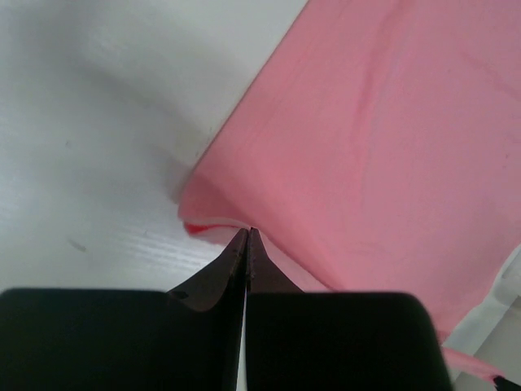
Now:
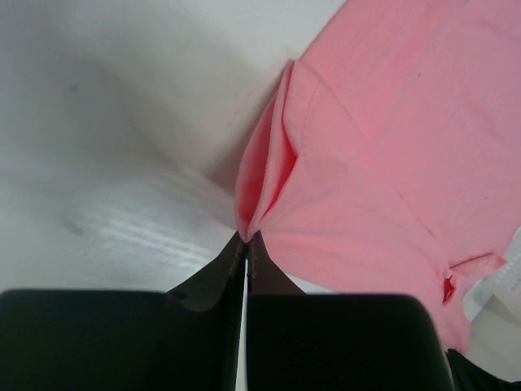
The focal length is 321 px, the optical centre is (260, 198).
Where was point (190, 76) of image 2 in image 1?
[151, 134]
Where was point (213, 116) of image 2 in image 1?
[175, 161]
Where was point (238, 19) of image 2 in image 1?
[183, 86]
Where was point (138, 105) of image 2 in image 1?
[112, 161]
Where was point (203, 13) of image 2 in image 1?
[154, 87]
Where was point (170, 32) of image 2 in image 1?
[129, 106]
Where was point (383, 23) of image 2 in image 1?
[319, 64]
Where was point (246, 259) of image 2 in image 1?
on the gripper
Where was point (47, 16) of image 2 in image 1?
[37, 112]
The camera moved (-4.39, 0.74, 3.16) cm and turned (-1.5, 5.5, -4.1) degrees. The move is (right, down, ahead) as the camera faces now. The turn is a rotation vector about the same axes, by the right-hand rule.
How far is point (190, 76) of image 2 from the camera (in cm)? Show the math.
Same point in image 1: (151, 134)
Lens distortion: small
Without the rotation = (151, 134) rotated by (1.5, -5.5, 4.1) degrees = (120, 113)
Parallax in x = 120 - 190 = -70 px
Pixels from centre = 120 - 260 = -140 px
Depth = (focal length * move right - pixels from centre * move ahead) / parallax = (321 * (-4.39) - (-140) * 3.16) / (-70) = (-1409.19 - (-442.4)) / (-70) = -966.79 / (-70) = 13.8 cm
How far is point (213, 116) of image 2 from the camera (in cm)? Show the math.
Same point in image 1: (175, 161)
Lens distortion: small
Without the rotation = (175, 161) rotated by (1.5, -5.5, 4.1) degrees = (144, 144)
Parallax in x = 144 - 213 = -69 px
Pixels from centre = 144 - 260 = -116 px
Depth = (focal length * move right - pixels from centre * move ahead) / parallax = (321 * (-4.39) - (-116) * 3.16) / (-69) = (-1409.19 - (-366.56)) / (-69) = -1042.63 / (-69) = 15.1 cm
